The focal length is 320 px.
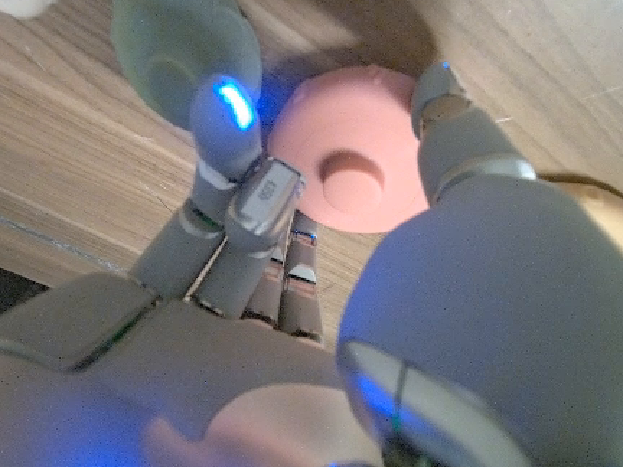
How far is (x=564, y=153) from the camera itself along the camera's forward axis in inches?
5.96

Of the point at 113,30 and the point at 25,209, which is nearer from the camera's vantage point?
the point at 113,30

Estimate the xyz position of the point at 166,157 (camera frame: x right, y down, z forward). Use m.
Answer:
(-0.095, -0.046, 0.203)

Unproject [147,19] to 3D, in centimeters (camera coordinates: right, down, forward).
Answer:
(-6.2, -7.4, 11.7)

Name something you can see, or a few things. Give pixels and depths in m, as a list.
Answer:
- grey-green round disc (178,38): 0.118 m

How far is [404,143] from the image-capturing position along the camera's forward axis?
0.400 ft

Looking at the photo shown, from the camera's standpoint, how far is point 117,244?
0.326 meters

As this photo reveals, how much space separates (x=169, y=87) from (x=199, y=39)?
24mm

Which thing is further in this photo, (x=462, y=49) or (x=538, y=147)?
(x=538, y=147)

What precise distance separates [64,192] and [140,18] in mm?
219

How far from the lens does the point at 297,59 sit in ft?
0.454

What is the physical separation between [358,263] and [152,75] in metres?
0.184

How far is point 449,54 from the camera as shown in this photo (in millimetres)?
128

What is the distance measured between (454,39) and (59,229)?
15.50 inches

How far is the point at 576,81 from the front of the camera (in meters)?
0.128

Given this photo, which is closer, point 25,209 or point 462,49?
point 462,49

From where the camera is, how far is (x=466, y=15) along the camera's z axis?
0.383 feet

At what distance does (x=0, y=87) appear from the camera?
7.14 inches
